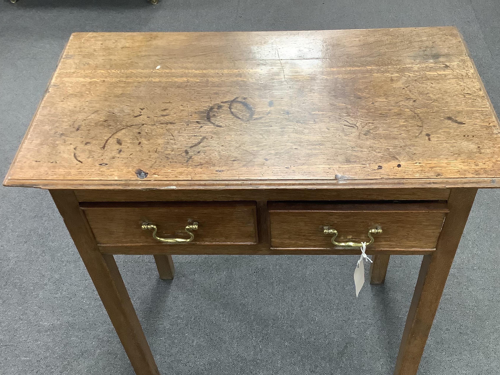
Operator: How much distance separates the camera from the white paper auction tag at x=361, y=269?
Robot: 1.25 m
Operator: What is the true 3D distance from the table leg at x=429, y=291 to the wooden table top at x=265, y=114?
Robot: 0.43 m
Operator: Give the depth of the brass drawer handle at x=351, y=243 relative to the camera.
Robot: 1.20 m
